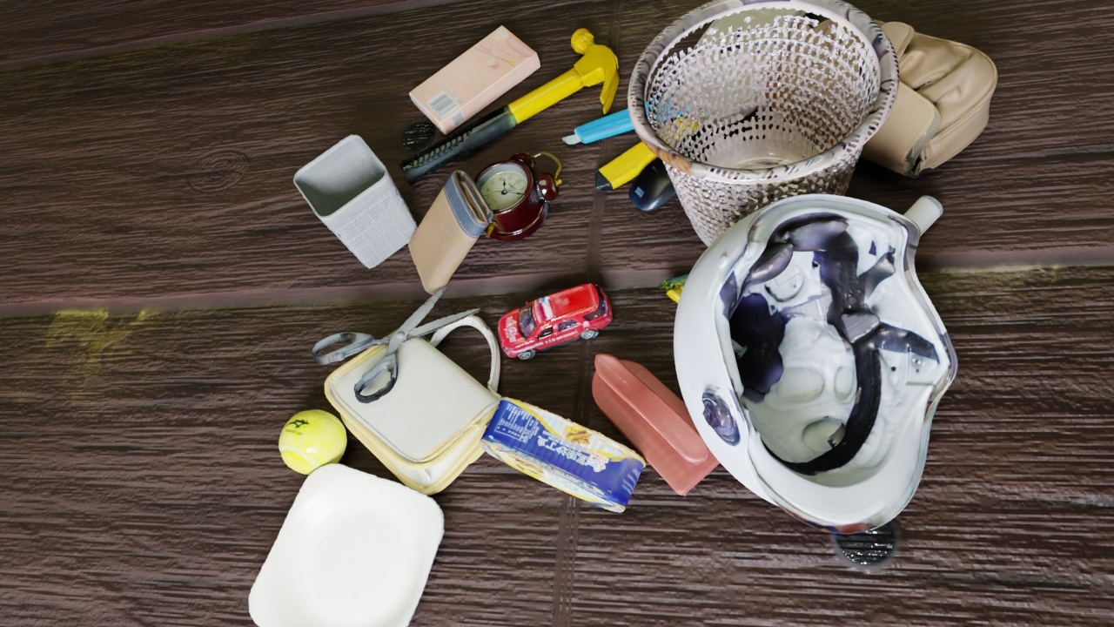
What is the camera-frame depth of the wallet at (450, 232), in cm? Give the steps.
Edges: (477, 188), (419, 276)
Actual size parallel to the image plane ≈ 11.6 cm
Size in the image = √((477 - 419)² + (276 - 188)²) = 105 px
Focal length ≈ 800 px
Depth = focal length · actual size / size in the image = 800 · 11.6 / 105 = 88.4 cm
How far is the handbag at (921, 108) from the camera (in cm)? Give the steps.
Edges: (906, 23), (906, 175)
Actual size parallel to the image plane ≈ 15.7 cm
Size in the image = 175 - 23 = 152 px
Depth = focal length · actual size / size in the image = 800 · 15.7 / 152 = 82.6 cm
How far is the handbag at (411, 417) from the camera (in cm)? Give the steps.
Edges: (359, 441), (493, 333)
Actual size parallel to the image plane ≈ 17.4 cm
Size in the image = √((493 - 359)² + (441 - 333)²) = 172 px
Depth = focal length · actual size / size in the image = 800 · 17.4 / 172 = 80.9 cm
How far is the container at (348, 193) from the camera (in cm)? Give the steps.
Edges: (323, 152), (394, 253)
Actual size parallel to the image plane ≈ 14.1 cm
Size in the image = √((394 - 323)² + (253 - 152)²) = 123 px
Depth = focal length · actual size / size in the image = 800 · 14.1 / 123 = 91.7 cm
